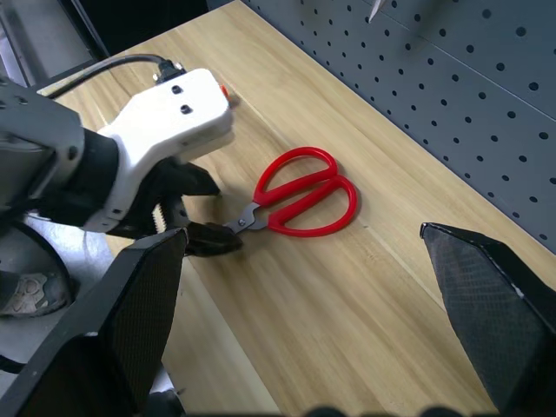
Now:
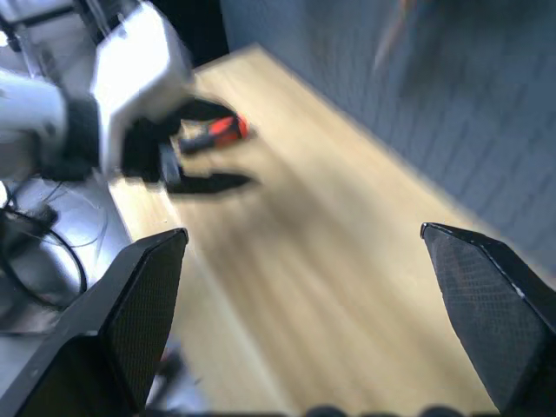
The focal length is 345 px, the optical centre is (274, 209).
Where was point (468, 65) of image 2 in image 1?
[489, 12]
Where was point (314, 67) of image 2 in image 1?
[301, 20]
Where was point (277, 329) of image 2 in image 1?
[267, 326]
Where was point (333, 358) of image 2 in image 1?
[329, 356]
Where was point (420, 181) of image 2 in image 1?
[423, 151]
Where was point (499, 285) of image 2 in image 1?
on the gripper
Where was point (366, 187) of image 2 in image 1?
[363, 160]
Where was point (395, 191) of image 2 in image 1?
[396, 164]
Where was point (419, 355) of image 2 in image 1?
[423, 350]
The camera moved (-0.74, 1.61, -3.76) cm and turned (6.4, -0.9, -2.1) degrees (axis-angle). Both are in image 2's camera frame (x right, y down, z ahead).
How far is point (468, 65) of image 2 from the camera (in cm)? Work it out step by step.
Same point in image 1: (489, 12)
Lens distortion: small
Without the rotation = (489, 12) rotated by (-6.4, 0.9, 2.1) degrees = (491, 66)
Disparity in x = 491 - 468 = 23 px
Pixels from centre = 491 - 274 = 217 px
Depth = (focal length · move right - pixels from centre · move ahead) / disparity = (345 · (-0.74) - 217 · (-3.76)) / 23 = (-255.3 - (-815.92)) / 23 = 560.62 / 23 = 24.4 cm
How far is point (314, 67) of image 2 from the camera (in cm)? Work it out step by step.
Same point in image 1: (301, 20)
Lens distortion: small
Without the rotation = (301, 20) rotated by (-6.4, 0.9, 2.1) degrees = (311, 68)
Disparity in x = 311 - 314 = -3 px, too small to triangulate
Estimated depth ≈ 43.0 cm
